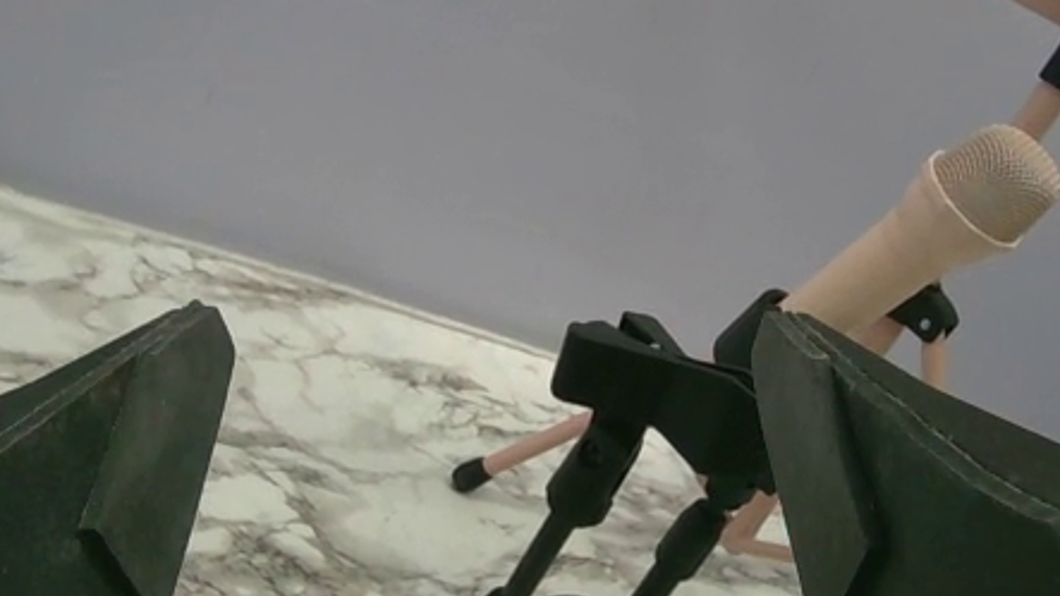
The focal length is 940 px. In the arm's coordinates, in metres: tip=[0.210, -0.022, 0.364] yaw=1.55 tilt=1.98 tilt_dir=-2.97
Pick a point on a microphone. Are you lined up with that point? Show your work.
Microphone: pixel (979, 192)
Where the gripper would land if it went straight down: below the image
Error right in the image ≈ 0.194 m
Error up in the image ≈ 0.212 m
Image right, in the arm's axes = (cos(yaw), sin(yaw)) = (cos(1.55), sin(1.55)) = (0.021, 1.000)
Image up, in the arm's axes = (-sin(yaw), cos(yaw)) = (-1.000, 0.021)
Move = error right * image right + error up * image up = 0.194 * (0.021, 1.000) + 0.212 * (-1.000, 0.021) = (-0.208, 0.198) m
Goal = tip + move = (0.210, -0.022) + (-0.208, 0.198) = (0.002, 0.176) m
Distance to move = sqrt((-0.208)^2 + 0.198^2) = 0.287 m
Lined up (within 0.02 m)? 0.287 >= 0.02, so no
